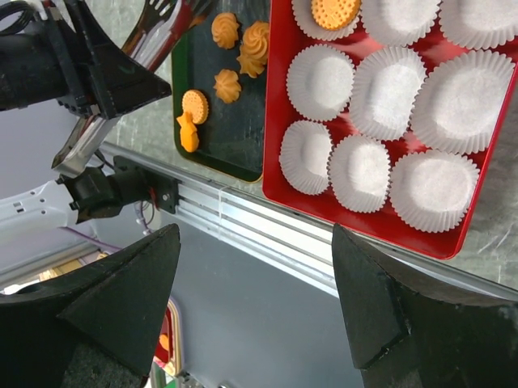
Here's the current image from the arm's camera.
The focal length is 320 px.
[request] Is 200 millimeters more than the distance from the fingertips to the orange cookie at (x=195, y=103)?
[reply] No
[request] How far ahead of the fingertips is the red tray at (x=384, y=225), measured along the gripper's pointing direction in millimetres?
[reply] I'd say 93 millimeters.
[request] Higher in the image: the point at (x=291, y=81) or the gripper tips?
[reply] In the image, the point at (x=291, y=81) appears higher than the gripper tips.
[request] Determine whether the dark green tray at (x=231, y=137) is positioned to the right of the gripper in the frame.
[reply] No
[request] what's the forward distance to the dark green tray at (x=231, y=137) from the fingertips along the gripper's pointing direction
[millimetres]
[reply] The dark green tray at (x=231, y=137) is 264 millimeters ahead.
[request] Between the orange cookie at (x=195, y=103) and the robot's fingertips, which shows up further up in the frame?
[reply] The orange cookie at (x=195, y=103) is further up in the frame.
